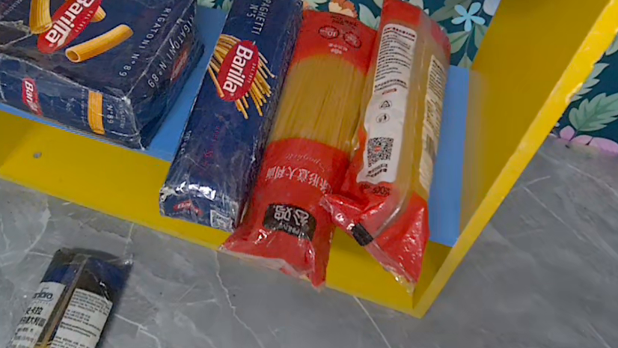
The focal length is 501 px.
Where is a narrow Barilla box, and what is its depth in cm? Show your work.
Location: (231, 107)
Endpoints: (198, 95), (274, 124)
Apparent size = sqrt((274 - 198)^2 + (124 - 95)^2) = 81 px
Real size: about 6.9 cm
Distance from the camera = focal length * real size / apparent size = 501 * 6.9 / 81 = 42.7 cm
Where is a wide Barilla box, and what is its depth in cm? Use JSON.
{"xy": [67, 43], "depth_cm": 43.7}
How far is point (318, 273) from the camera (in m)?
0.360
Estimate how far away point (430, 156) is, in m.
0.401
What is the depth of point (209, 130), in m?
0.405
